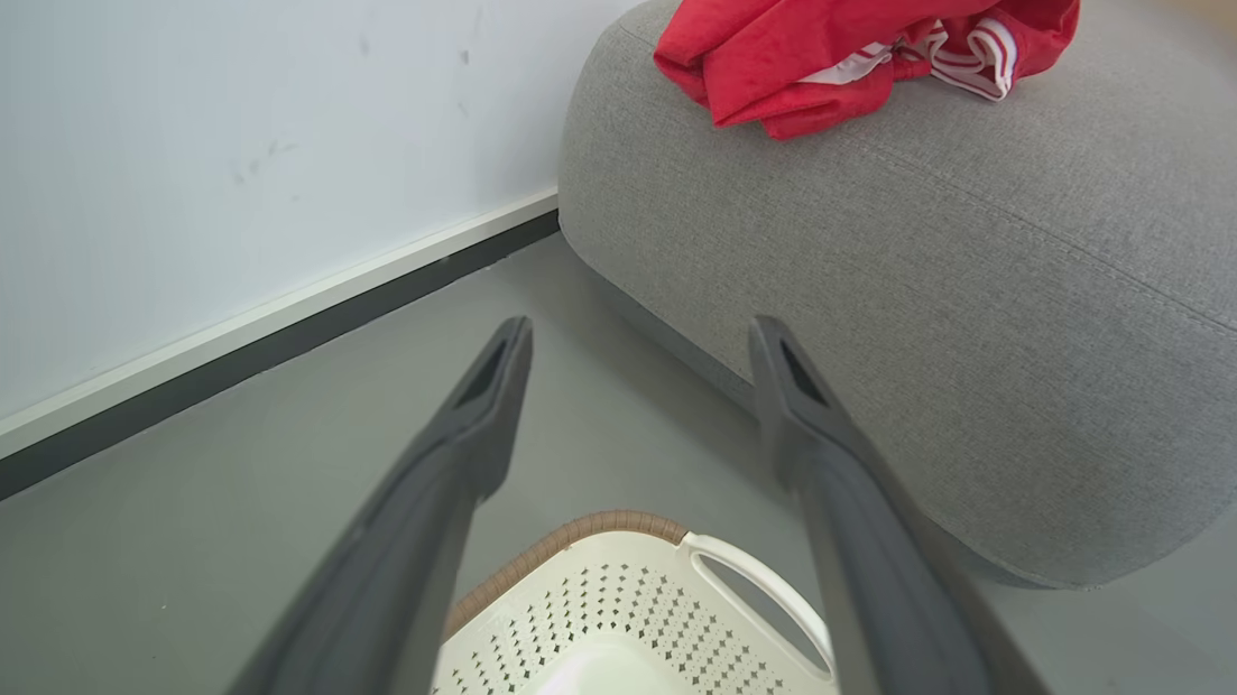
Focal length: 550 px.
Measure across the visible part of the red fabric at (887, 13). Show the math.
True size ≈ 24.6 cm
Edge pixels: (675, 13), (1077, 13)
Size in the image = 1077 − 675 = 402 px
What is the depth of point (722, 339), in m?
0.458
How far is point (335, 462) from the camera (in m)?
0.466
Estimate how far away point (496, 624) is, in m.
0.312
